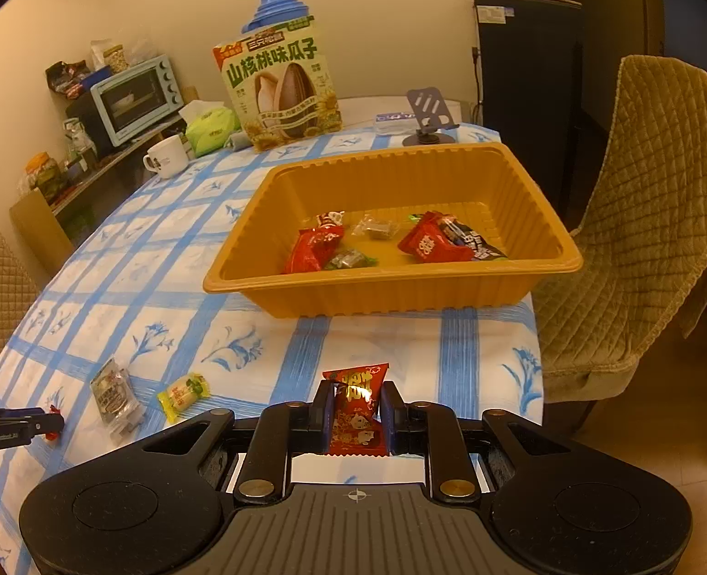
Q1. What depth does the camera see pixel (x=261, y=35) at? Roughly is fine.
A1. 491 millimetres

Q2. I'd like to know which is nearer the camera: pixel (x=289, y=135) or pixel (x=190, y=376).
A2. pixel (x=190, y=376)

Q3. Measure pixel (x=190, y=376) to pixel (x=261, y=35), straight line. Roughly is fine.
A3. 590 millimetres

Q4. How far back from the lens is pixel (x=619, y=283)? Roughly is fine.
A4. 611 millimetres

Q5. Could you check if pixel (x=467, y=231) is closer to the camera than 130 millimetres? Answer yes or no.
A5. no

